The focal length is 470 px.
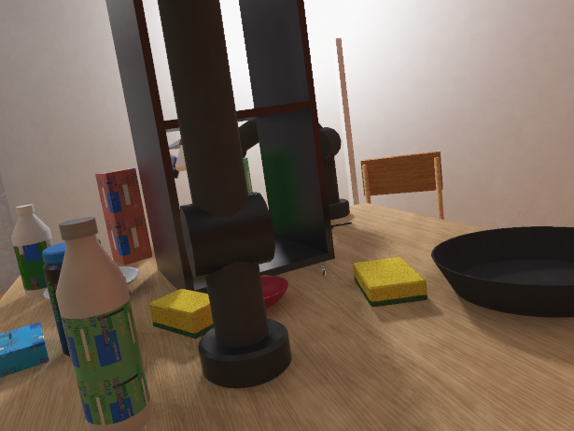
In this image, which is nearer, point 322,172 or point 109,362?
point 109,362

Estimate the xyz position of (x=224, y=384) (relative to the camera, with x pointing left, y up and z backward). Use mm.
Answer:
(61, -164, -450)

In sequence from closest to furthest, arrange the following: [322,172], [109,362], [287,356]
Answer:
[109,362], [287,356], [322,172]

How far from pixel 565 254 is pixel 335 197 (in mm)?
561

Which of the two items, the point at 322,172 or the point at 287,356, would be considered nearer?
the point at 287,356

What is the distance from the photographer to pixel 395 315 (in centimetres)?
57.3

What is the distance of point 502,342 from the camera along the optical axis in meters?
0.483

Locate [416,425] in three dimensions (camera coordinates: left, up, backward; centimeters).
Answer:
(-10.0, -16.3, -37.2)

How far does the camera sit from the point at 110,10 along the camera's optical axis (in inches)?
31.08

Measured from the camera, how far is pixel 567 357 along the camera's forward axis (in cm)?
44.4

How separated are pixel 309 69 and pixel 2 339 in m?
0.598

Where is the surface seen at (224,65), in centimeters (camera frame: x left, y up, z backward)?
(5.7, 13.6, -42.2)

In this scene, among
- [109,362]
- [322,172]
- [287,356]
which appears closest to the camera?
[109,362]

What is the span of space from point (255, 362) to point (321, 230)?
0.409m

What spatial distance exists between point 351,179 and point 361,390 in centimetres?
236.4

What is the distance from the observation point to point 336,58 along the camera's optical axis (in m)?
2.625

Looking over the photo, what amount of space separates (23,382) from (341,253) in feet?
1.771

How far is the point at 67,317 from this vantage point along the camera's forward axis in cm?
37.4

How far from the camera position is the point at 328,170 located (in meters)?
1.142

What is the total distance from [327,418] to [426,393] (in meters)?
0.090

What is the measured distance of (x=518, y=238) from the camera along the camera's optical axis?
70.8 centimetres

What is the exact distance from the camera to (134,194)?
981mm
